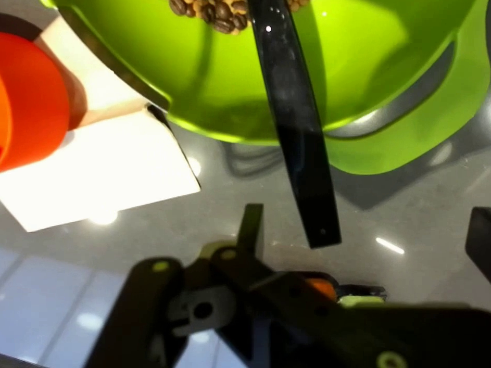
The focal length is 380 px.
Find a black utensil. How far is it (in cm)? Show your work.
Pixel: (298, 134)
Edge pixels: (274, 123), (317, 112)
Apparent size = √((317 - 274)² + (123 - 112)²) = 44 px
True size ≈ 2.1 cm
Depth = focal length · true size / apparent size = 380 · 2.1 / 44 = 18.1 cm
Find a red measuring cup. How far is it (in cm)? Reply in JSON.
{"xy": [41, 98], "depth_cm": 22.4}
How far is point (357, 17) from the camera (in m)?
0.22
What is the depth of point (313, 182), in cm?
18.3
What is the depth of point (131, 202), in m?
0.32
